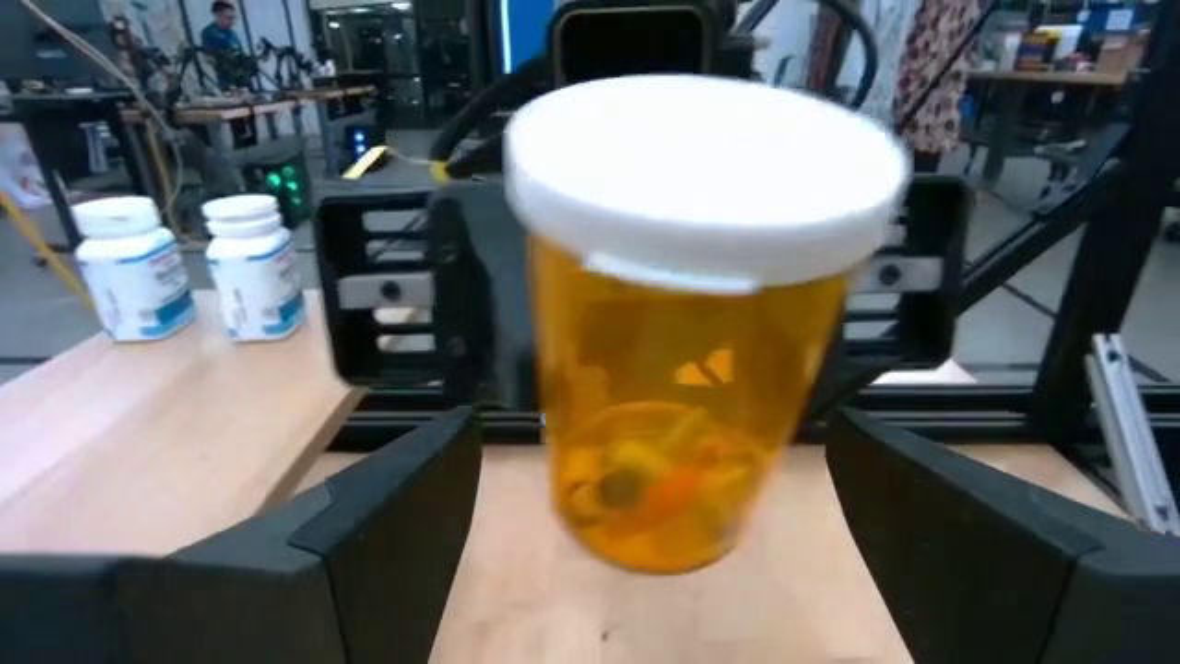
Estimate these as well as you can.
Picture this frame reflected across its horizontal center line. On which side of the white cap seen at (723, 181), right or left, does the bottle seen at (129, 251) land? Left
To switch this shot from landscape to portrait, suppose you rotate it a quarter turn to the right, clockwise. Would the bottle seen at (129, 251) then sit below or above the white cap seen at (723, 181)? Above
